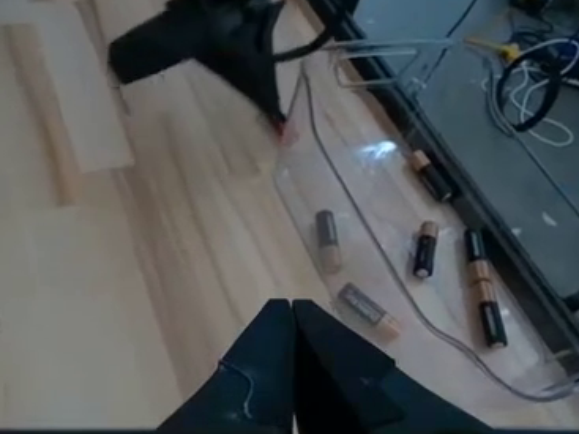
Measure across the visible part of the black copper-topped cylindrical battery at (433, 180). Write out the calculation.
Actual size ≈ 5.2 cm
Opposite edges: (414, 151), (447, 201)
Size in the image = √((447 − 414)² + (201 − 151)²) = 60 px
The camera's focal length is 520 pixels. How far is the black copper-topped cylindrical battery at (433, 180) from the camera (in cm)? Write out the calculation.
Distance = focal length × actual size / size in the image = 520 × 5.2 / 60 = 45.1 cm
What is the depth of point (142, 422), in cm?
29.0
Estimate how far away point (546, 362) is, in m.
0.373
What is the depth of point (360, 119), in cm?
47.8
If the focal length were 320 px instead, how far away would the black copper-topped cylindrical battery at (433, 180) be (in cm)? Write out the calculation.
Distance = focal length × actual size / size in the image = 320 × 5.2 / 60 = 27.7 cm
